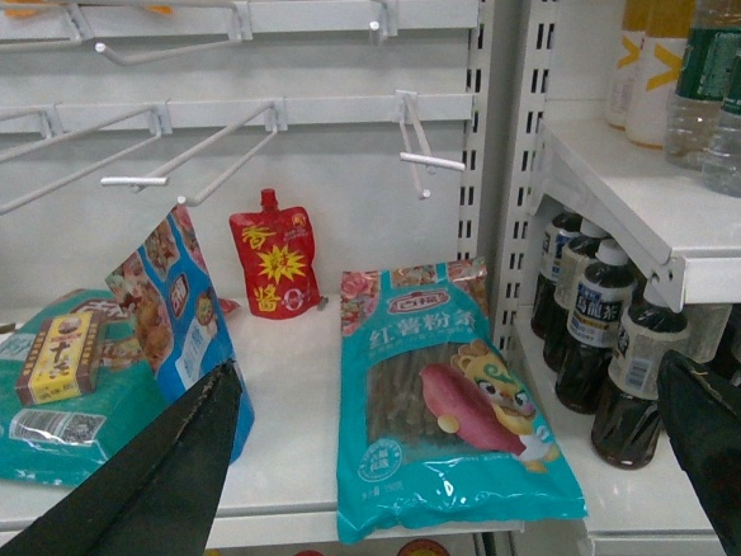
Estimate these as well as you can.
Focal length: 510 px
1. Check: the teal snack bag seen at (445, 442) lies to the left of the end effector? Write 1 for yes and 0 for no.
0
2. How far to go forward till I'm level with the teal snack bag seen at (445, 442)? Roughly is fine.
about 227 mm
3. how much up/down does the arm need to go, in the gripper frame, to face the teal snack bag seen at (445, 442) straight on
Roughly is fine.
282 mm down
